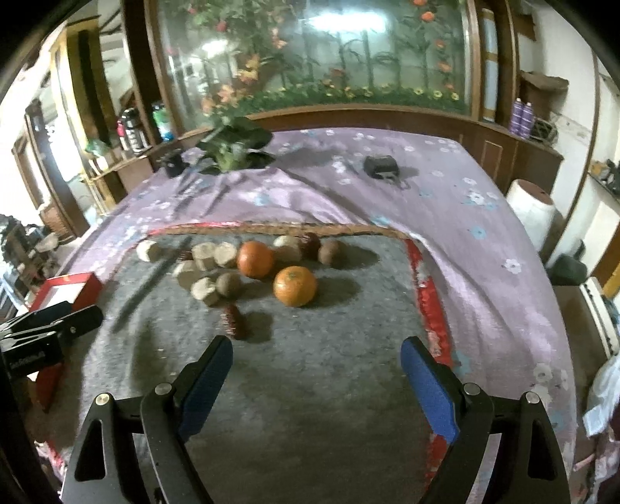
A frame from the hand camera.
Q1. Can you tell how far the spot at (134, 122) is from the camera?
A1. 115.6 centimetres

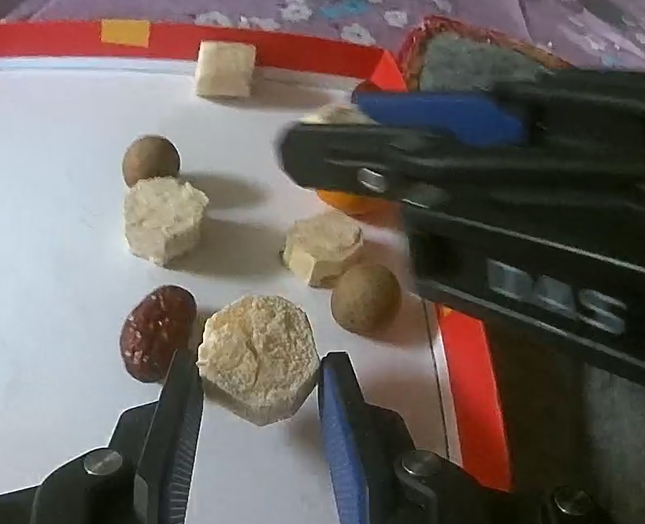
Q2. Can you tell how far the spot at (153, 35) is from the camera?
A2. 22.2 centimetres

